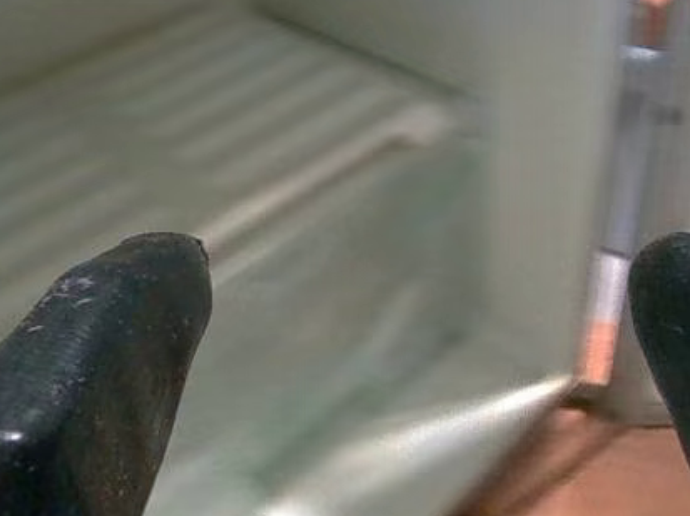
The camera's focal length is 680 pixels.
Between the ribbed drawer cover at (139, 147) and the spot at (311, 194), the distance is 99 mm.
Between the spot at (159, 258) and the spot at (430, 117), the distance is 344 mm.
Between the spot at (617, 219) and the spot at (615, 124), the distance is 73 mm.
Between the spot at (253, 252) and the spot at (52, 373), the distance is 307 mm.
